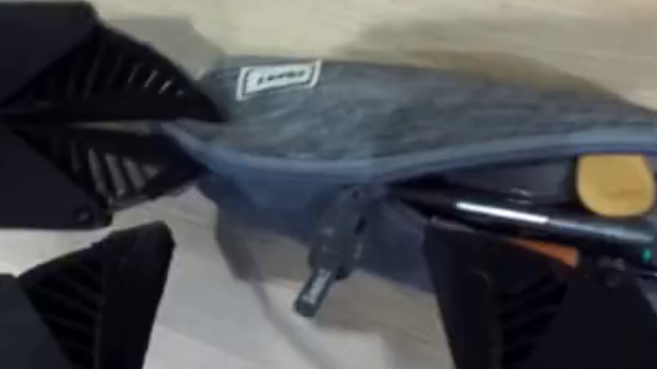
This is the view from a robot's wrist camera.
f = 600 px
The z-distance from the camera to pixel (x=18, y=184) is 211 mm.
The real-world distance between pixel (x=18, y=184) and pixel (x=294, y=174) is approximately 100 mm.
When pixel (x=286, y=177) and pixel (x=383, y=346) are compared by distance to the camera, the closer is pixel (x=286, y=177).
